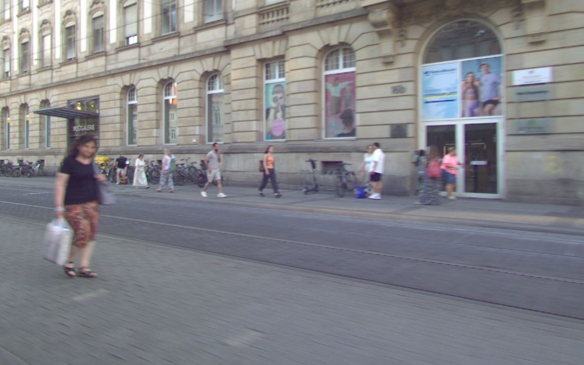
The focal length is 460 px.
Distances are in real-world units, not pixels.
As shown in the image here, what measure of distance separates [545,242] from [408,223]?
268cm

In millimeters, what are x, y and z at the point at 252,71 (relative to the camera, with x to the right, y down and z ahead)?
(-1711, -4706, 19652)

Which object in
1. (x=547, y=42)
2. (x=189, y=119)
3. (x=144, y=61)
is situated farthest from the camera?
(x=144, y=61)

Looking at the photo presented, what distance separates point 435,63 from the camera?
51.3ft

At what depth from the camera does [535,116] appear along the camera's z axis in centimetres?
1386

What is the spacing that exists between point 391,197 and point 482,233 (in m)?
6.72

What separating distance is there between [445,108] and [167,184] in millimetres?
9953

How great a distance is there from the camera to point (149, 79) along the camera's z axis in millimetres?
24506

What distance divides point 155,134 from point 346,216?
53.8ft

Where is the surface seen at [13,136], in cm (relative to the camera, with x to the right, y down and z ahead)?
(-2217, -351, 3403)

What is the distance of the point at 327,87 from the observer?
58.9 feet

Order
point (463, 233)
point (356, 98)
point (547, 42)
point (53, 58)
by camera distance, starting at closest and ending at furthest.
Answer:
point (463, 233) < point (547, 42) < point (356, 98) < point (53, 58)

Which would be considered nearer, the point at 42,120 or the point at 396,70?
the point at 396,70

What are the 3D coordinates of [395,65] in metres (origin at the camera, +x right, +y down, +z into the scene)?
(3.49, -3.87, 15.90)

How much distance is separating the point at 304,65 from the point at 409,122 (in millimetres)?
4648

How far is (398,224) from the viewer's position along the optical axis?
9834 millimetres

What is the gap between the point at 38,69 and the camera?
31540 mm

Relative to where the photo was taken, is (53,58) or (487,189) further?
(53,58)

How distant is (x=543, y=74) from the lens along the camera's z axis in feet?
44.7

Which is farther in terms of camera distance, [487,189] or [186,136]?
[186,136]

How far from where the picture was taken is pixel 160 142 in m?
24.6

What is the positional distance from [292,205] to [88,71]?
21468mm

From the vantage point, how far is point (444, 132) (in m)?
21.3
